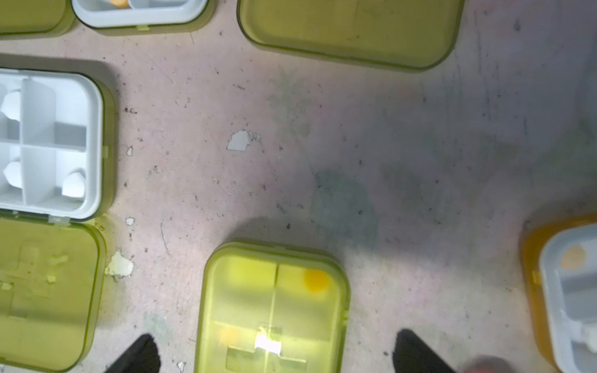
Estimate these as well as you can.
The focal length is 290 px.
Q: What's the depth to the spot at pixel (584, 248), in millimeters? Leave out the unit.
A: 142
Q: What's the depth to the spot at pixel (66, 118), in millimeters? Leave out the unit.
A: 140
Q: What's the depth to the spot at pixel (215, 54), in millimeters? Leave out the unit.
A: 142
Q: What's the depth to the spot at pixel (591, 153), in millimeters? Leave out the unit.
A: 150
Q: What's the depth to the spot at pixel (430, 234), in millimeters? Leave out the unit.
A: 153
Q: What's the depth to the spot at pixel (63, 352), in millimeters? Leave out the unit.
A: 143
